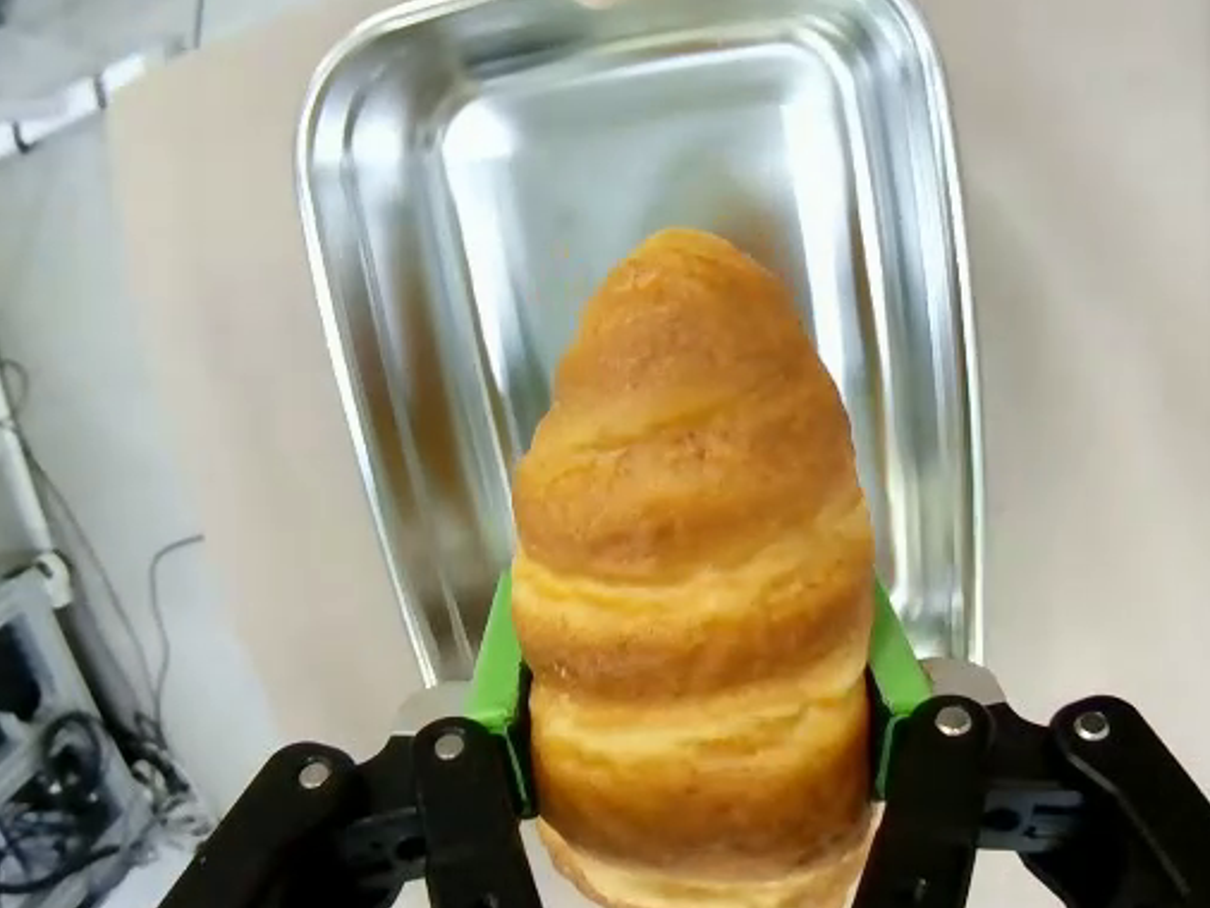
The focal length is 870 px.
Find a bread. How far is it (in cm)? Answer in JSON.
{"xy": [692, 562], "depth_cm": 10.4}
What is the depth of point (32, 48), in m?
1.204
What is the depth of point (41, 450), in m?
1.394
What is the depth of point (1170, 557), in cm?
21.2
